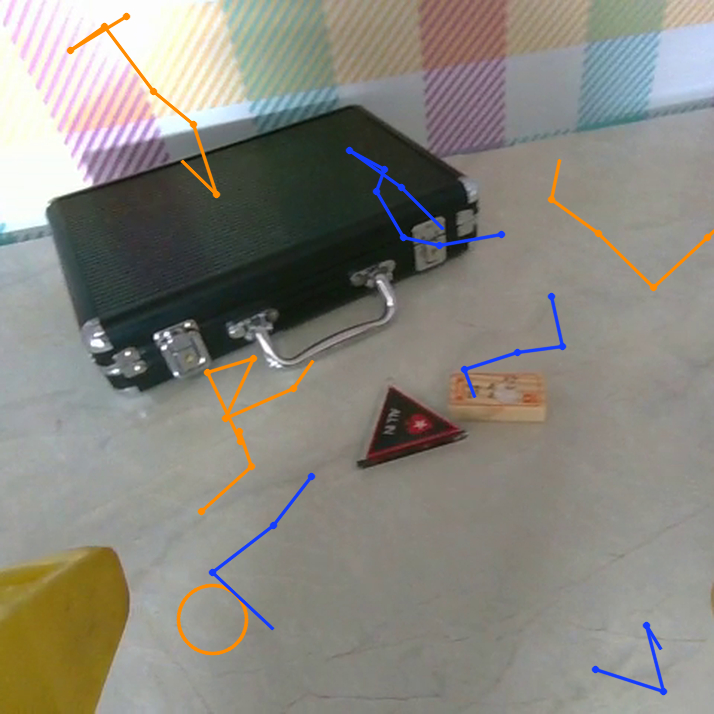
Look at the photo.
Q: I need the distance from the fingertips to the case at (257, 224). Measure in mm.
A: 374 mm
